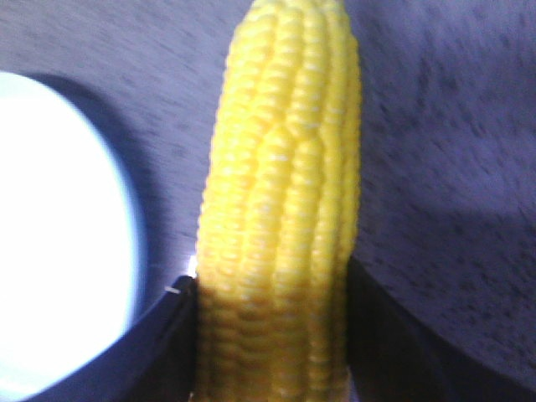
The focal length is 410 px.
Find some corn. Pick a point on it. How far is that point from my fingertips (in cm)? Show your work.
Where the fingertips would meet: at (275, 304), depth ~ 11.7 cm
Corn: at (276, 236), depth ~ 10.0 cm
Forward = object depth - fingertip depth = 10.0 - 11.7 = -1.7 cm
Right of the fingertips ~ 0.0 cm
Down from the fingertips ~ -2.1 cm
Distance = sqrt(forward**2 + right**2 + down**2) = sqrt((-1.7)**2 + 0.0**2 + (-2.1)**2) = 2.7 cm
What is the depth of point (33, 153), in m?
0.228
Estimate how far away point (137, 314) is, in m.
0.197
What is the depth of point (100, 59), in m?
0.222
